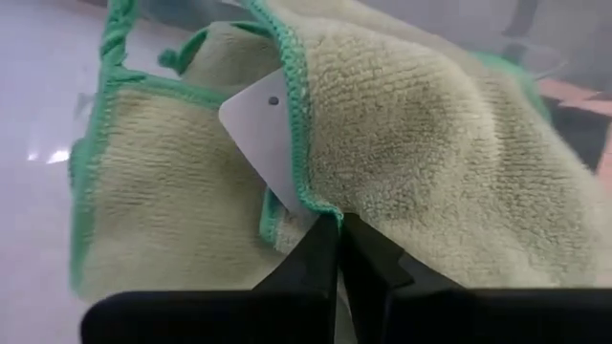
What is the true 3D distance from the small white tag at x=263, y=129 to point x=513, y=84? Use a full sentence.

A straight line from the small white tag at x=263, y=129 to point x=513, y=84 would be 97 mm long.

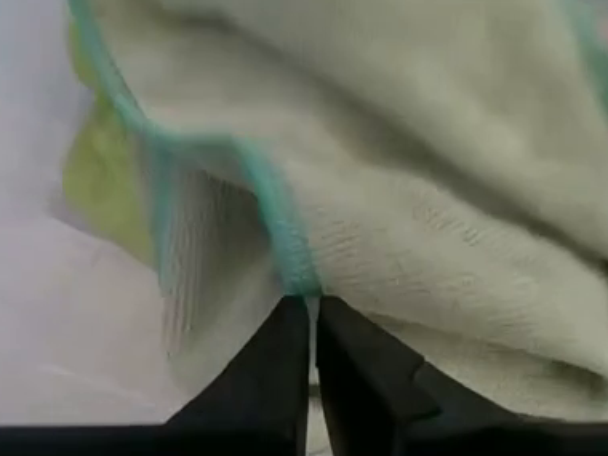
What is the true 3D distance from point x=311, y=226 to point x=522, y=269? Use a full sentence.

A straight line from point x=311, y=226 to point x=522, y=269 would be 62 mm long.

